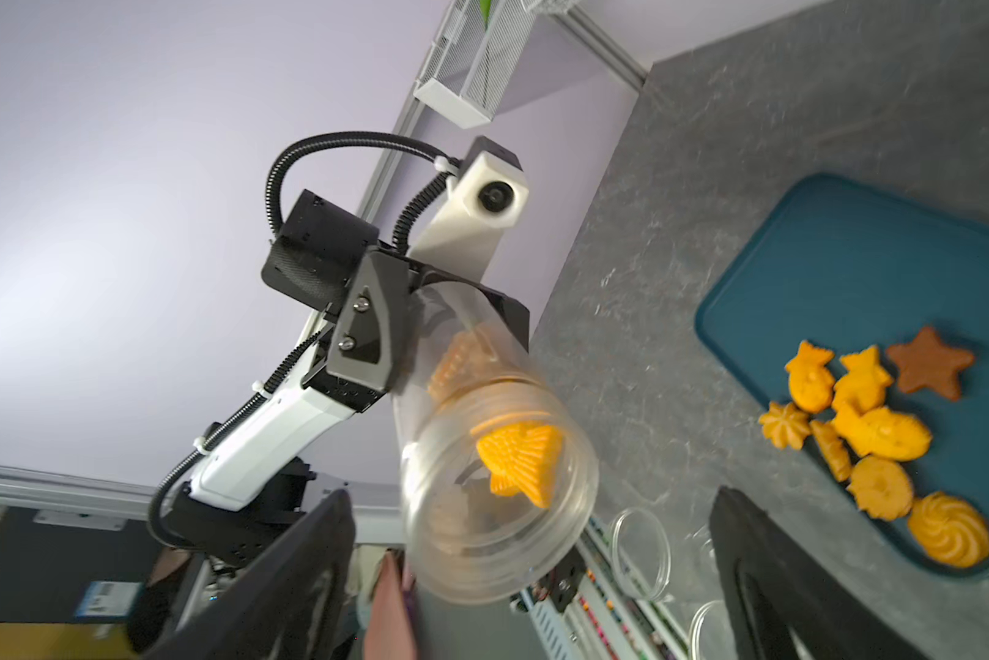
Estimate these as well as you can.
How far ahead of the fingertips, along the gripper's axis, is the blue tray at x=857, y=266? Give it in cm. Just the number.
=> 29.9
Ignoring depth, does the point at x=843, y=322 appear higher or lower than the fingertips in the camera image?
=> Higher.
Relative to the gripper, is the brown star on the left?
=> No.
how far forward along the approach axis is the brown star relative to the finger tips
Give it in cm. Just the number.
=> 19.5
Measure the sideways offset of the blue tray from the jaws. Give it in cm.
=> 30.8 to the right
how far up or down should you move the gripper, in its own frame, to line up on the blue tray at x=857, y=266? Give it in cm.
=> 7.5 down
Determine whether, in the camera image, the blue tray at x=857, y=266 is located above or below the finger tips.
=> Above.
